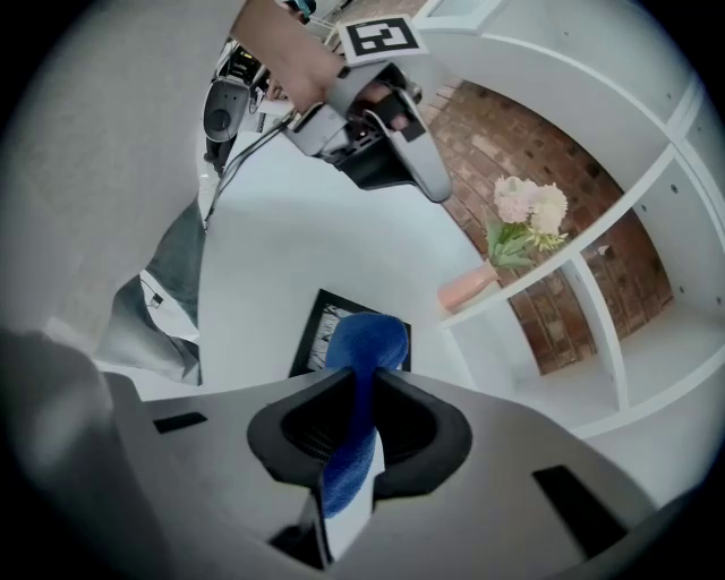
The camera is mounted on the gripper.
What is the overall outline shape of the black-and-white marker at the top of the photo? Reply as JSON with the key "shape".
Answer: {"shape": "square"}
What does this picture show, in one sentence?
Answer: A gripper holds a blue cloth above a white surface with a black-framed item on it, while another hand-held gripper, a vase of flowers and white shelving appear nearby.
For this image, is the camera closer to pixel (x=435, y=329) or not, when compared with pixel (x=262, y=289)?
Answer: No.
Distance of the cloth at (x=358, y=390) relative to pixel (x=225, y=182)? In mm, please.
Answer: 394
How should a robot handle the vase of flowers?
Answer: Grip the vase gently around its body and keep it upright, without crushing the blooms.
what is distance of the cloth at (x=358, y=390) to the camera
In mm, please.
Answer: 100
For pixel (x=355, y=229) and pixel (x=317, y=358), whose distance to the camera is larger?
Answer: pixel (x=355, y=229)
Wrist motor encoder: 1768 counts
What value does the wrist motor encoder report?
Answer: 1768 counts
